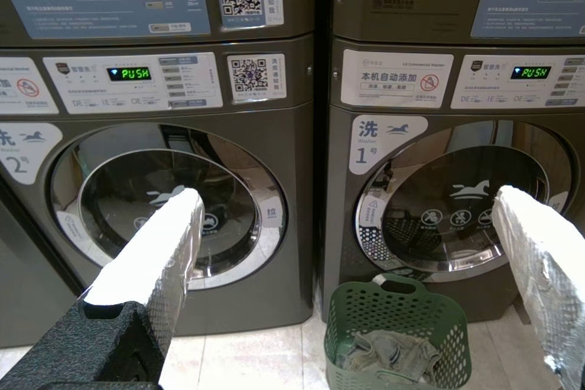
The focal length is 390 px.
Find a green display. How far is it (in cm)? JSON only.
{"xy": [120, 74], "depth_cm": 66.9}
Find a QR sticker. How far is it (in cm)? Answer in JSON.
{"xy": [257, 70], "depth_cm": 69.9}
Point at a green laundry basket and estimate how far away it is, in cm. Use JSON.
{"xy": [399, 308], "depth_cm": 117.7}
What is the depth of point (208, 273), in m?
1.090
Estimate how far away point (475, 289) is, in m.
1.195
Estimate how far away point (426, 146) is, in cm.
81.5
